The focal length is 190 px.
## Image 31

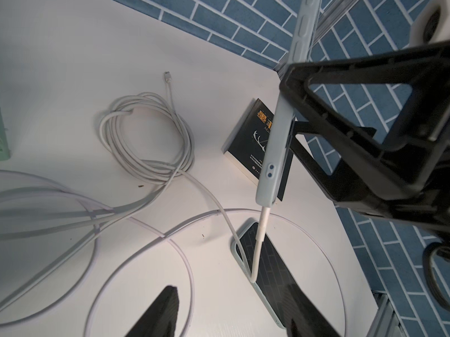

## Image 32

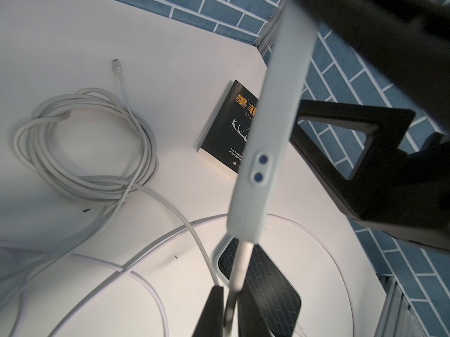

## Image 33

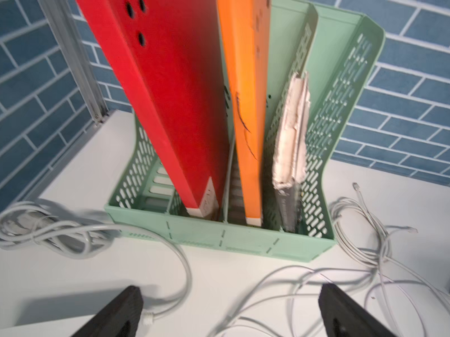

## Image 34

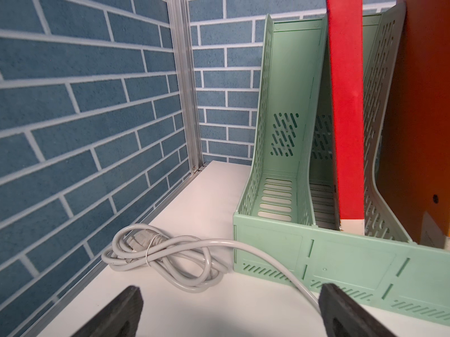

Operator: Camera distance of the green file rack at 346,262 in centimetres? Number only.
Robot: 17.8
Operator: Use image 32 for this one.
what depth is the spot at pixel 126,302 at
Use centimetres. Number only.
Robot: 18.0
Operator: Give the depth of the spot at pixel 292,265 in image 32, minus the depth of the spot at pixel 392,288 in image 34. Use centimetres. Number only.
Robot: 13.5
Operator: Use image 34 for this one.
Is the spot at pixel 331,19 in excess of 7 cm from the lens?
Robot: yes
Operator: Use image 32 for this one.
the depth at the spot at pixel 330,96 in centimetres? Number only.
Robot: 50.8
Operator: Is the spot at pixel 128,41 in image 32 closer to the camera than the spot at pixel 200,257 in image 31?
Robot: no
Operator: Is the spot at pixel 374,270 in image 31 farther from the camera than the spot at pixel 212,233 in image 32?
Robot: yes
